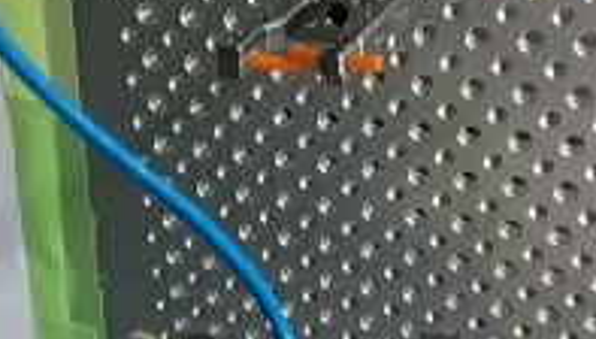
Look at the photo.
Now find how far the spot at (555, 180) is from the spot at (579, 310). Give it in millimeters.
62mm

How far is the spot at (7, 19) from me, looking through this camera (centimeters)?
Around 42.3cm.

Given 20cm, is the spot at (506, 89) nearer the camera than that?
No.

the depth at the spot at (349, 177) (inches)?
About 15.7in from the camera.

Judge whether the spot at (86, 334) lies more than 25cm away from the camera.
Yes.

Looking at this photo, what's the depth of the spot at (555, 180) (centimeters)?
36.9cm or so.

